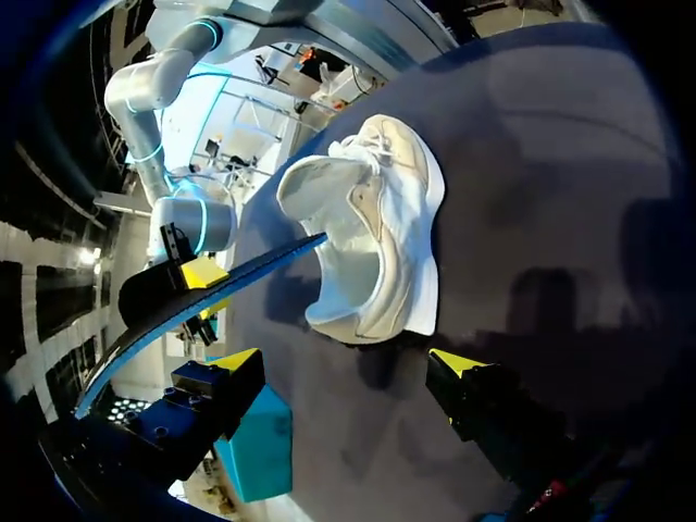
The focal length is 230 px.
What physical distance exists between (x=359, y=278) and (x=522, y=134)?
0.801ft

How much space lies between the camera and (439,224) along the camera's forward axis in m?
0.235

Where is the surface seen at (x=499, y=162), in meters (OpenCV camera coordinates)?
(0.160, -0.108, 0.182)

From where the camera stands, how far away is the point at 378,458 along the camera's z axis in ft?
0.747

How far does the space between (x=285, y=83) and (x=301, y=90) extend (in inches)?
9.50

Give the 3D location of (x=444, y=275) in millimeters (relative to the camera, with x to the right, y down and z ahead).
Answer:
(101, 10, 223)

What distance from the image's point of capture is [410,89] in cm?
29.0

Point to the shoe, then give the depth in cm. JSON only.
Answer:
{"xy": [375, 240], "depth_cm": 17.7}

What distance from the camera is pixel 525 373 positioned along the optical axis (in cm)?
13.7

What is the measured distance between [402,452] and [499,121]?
40.7cm

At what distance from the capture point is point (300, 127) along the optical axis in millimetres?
2686

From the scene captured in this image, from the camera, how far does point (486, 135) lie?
19.3cm

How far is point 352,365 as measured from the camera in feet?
0.982

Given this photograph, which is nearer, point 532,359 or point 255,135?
point 532,359

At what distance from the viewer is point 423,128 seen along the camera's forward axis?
0.869 ft

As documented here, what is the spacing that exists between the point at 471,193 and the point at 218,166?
4.001m

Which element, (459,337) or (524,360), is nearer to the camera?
(524,360)

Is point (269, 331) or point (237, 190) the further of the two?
point (237, 190)
